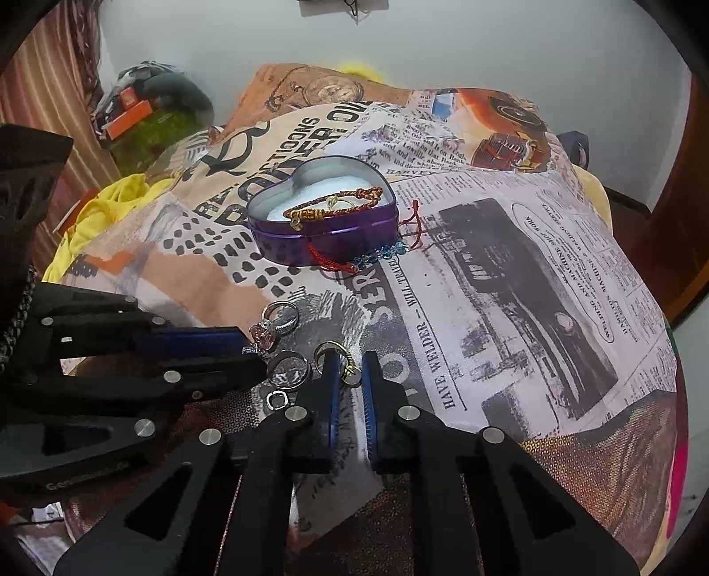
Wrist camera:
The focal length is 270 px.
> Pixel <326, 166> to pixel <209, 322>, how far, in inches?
6.0 in
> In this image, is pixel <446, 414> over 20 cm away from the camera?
No
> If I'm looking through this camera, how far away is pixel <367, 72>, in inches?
39.8 in
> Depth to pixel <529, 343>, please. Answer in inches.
4.4 in
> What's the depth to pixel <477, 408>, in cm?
9.8 cm
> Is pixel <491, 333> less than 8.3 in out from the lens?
Yes
